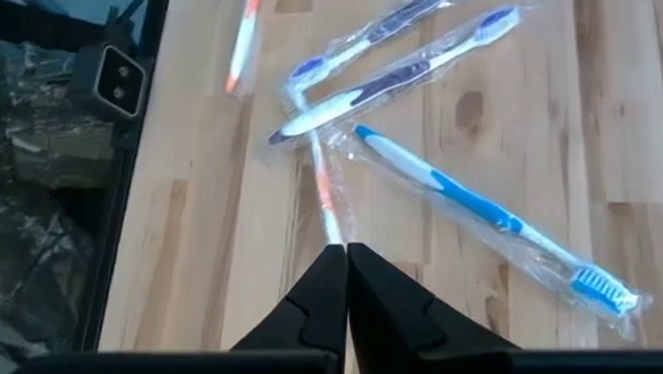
the spot at pixel (447,41)/the spot at pixel (661,287) closer to camera - The spot at pixel (661,287).
dist the spot at pixel (274,231) to the spot at pixel (78,58) - 19 centimetres.
viewer distance to the spot at pixel (567,99) - 27 centimetres.
distance camera to the spot at pixel (337,167) - 29 centimetres.
straight-line distance the spot at pixel (266,75) to the spot at pixel (337,167) - 9 centimetres.
the spot at pixel (274,231) observed depth - 29 centimetres.
3D distance between the spot at pixel (661,287) and the spot at pixel (567,99) - 12 centimetres.
